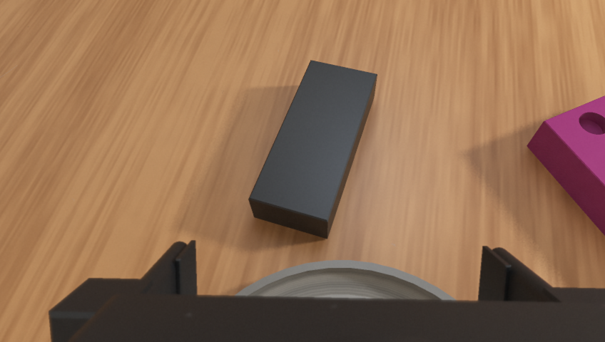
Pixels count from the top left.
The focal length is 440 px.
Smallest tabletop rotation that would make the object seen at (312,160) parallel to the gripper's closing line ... 73°
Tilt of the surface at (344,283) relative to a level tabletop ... 24°
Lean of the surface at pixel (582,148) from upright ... 90°
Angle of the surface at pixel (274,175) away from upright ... 90°
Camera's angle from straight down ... 31°
